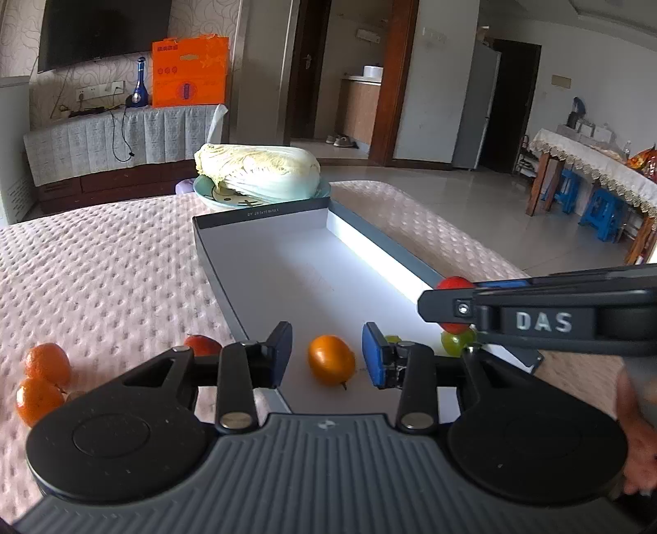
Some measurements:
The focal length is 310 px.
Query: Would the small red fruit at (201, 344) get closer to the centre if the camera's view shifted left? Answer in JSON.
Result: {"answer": "yes"}
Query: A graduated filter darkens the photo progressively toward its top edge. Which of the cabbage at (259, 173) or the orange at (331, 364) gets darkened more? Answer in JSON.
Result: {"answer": "the cabbage"}
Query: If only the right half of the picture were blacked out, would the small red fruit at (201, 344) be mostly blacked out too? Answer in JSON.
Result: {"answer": "no"}
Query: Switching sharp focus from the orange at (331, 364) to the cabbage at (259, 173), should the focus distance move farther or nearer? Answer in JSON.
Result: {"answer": "farther"}
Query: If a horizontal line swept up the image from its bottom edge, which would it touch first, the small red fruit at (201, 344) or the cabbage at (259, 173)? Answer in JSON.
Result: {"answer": "the small red fruit"}
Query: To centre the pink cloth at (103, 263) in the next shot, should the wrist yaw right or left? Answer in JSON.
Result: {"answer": "left"}
